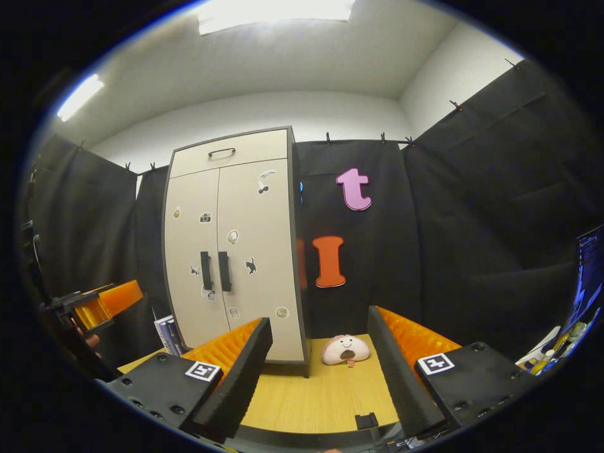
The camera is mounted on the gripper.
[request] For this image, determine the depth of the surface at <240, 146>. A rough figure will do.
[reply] Approximately 72 centimetres.
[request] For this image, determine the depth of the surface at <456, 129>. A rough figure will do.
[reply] Approximately 85 centimetres.
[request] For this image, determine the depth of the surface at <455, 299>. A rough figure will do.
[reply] Approximately 93 centimetres.
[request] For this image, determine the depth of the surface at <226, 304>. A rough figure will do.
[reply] Approximately 62 centimetres.
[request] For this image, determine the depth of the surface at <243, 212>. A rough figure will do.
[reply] Approximately 66 centimetres.
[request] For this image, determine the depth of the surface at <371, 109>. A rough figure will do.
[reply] Approximately 206 centimetres.
